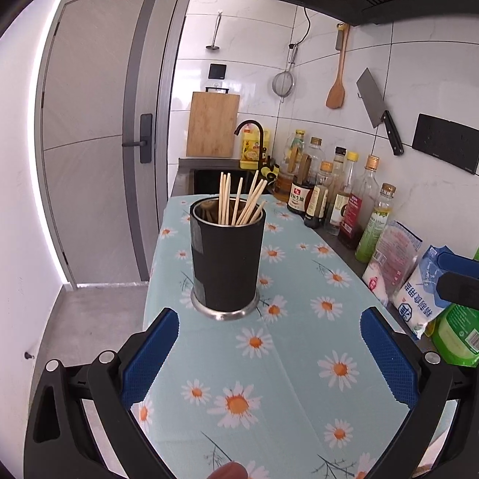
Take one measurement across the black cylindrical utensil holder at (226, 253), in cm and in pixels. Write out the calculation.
Actual size ≈ 9.6 cm
Edges: (192, 256), (259, 261)
Size in the image = √((259 − 192)² + (261 − 256)²) = 67 px
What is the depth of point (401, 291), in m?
0.398
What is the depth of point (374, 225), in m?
0.503
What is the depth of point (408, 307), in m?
0.370
